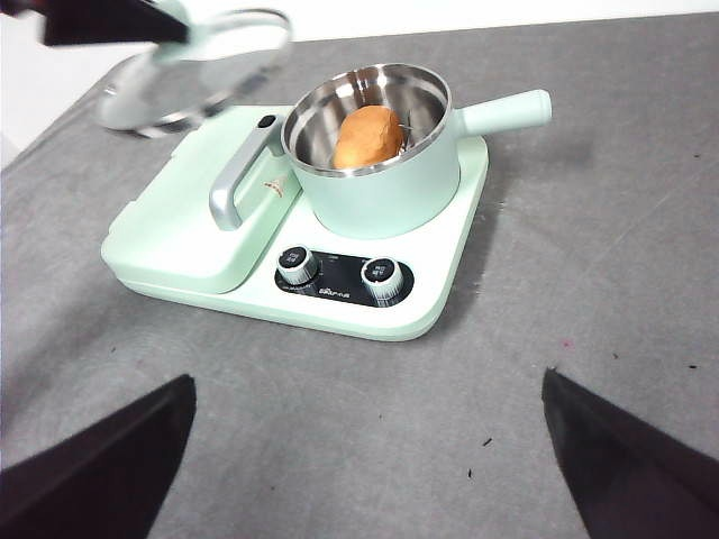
(1) aligned with the knob at 296,263 within 50 millimetres?
Solution: No.
(2) aligned with the potato within 10 millimetres?
Solution: No.
(3) What is the depth value of the potato? No need to be exact. Say it as you would aloud.
Solution: Four hundred forty millimetres.
